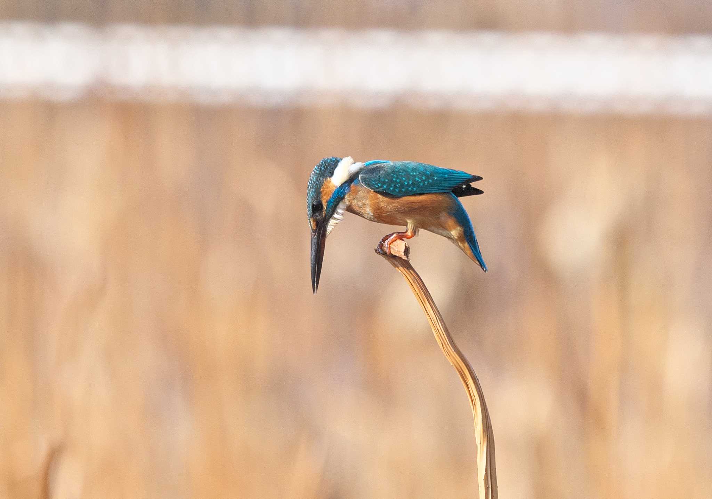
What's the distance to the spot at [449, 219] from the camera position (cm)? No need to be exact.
45 cm
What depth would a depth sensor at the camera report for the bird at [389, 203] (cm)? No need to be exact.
43 cm
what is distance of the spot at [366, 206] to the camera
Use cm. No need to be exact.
44 cm
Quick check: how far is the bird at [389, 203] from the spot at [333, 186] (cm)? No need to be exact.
3 cm
